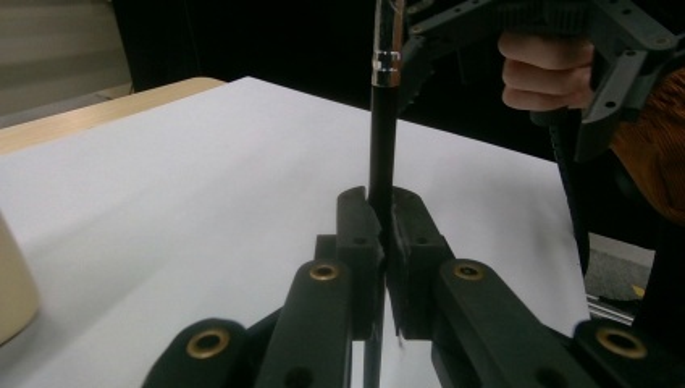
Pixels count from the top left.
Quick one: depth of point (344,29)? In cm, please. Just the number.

96.7

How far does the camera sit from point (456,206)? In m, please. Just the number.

0.347

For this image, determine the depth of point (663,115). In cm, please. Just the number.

22.9

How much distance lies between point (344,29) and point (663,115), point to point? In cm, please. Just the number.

86.5

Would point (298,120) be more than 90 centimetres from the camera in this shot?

no

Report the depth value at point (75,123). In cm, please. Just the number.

42.2

